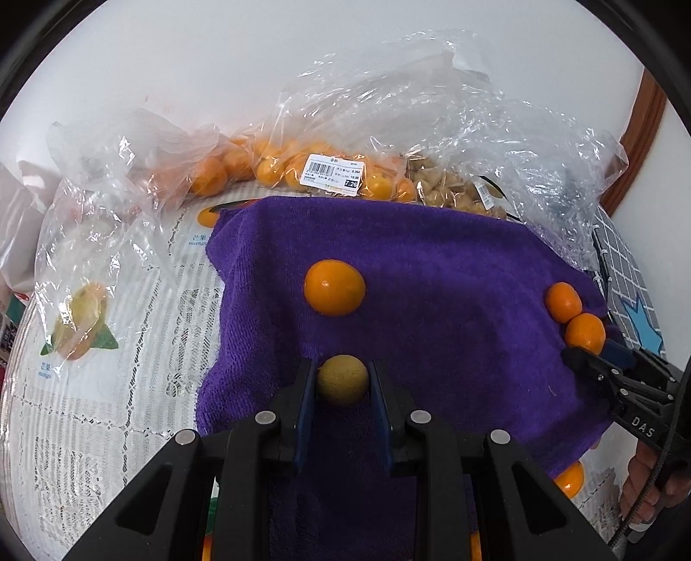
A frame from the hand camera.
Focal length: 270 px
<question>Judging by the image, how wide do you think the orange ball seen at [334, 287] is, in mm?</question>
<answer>I'd estimate 34 millimetres.</answer>
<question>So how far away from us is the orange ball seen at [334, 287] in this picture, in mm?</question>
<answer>The orange ball seen at [334, 287] sits about 141 millimetres away.</answer>
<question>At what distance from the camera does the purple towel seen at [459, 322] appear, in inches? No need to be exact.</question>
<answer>Looks like 7 inches.</answer>
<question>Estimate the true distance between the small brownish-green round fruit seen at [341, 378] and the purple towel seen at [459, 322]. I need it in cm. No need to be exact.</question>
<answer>Estimated: 11 centimetres.</answer>
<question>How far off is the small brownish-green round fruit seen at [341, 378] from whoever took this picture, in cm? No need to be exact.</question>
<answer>Close to 11 centimetres.</answer>
